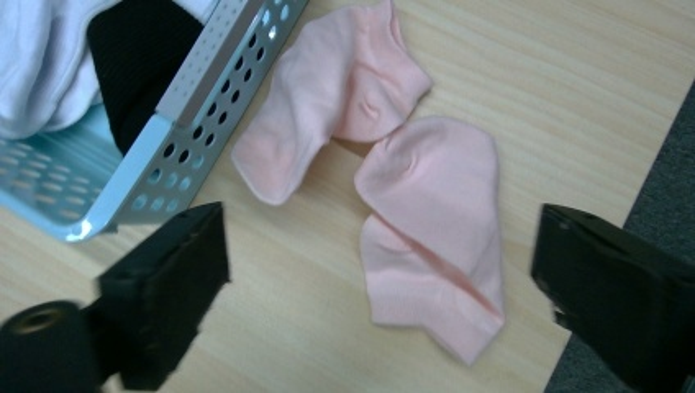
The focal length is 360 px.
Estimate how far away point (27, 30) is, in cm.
21.4
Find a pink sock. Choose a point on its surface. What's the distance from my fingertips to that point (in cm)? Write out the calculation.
Where the fingertips would meet: pixel (375, 217), depth ≈ 11.2 cm
Pink sock: pixel (351, 84), depth ≈ 23.2 cm
Ahead = object depth − fingertip depth = 23.2 − 11.2 = 12.0 cm
Right of the fingertips ≈ -0.6 cm
Down from the fingertips ≈ -7.9 cm
Total distance = √(ahead² + right² + down²) = √(12.0² + (-0.6)² + (-7.9)²) = 14.4 cm
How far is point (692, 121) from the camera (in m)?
0.84
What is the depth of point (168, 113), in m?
0.15
